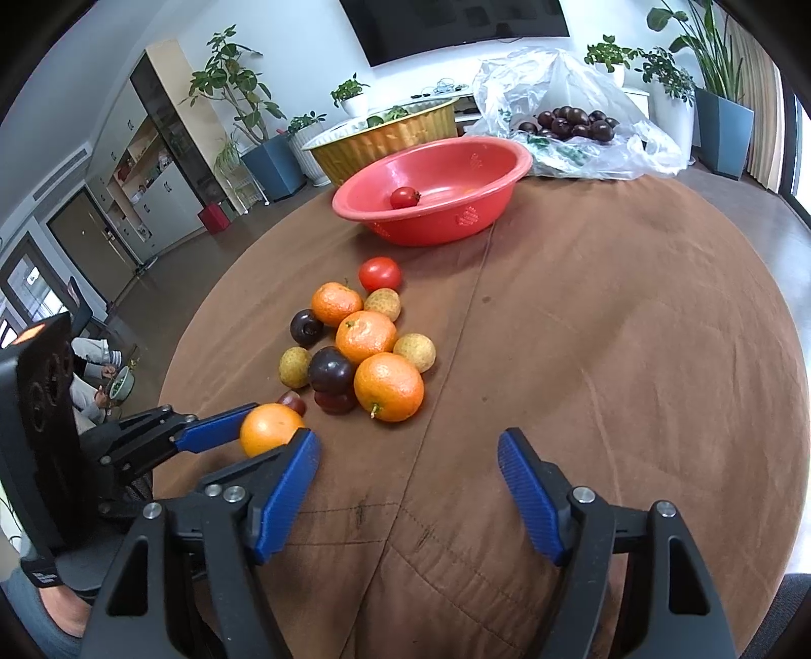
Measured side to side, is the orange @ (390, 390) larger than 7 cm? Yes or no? No
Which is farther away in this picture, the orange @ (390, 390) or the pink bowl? pink bowl
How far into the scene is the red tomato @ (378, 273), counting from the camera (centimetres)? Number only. 22.6
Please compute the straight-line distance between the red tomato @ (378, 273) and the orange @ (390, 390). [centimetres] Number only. 10.8
